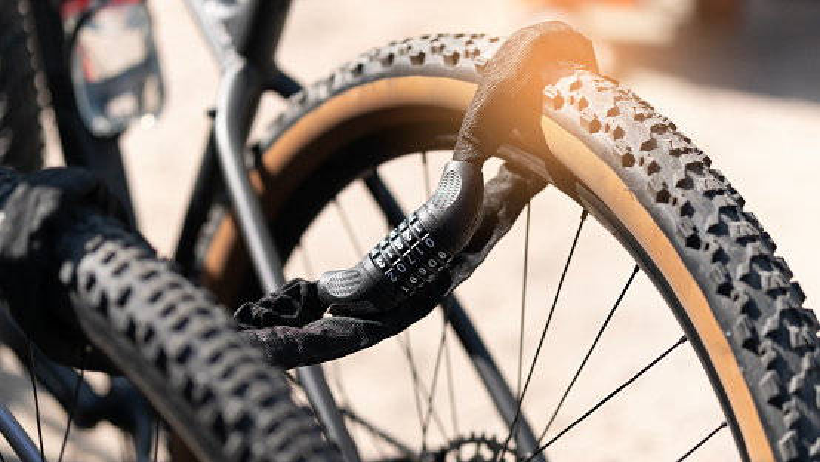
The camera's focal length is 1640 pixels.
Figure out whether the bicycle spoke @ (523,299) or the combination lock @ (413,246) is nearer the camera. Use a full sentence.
Between the combination lock @ (413,246) and the bicycle spoke @ (523,299), the one that comes first in depth is the combination lock.
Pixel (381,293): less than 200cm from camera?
Yes.
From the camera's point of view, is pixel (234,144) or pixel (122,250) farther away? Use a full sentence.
Checking pixel (122,250) against pixel (234,144), the farther from the camera turns out to be pixel (234,144).
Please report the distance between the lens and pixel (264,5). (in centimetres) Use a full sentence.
The camera depth at pixel (264,5) is 115.8cm.
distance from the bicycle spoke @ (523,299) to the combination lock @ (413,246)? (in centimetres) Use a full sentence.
A straight line from the bicycle spoke @ (523,299) to the combination lock @ (413,246) would be 20.4cm long.
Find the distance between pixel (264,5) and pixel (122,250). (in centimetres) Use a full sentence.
The segment joining pixel (264,5) and pixel (122,250) has a length of 39.8cm.
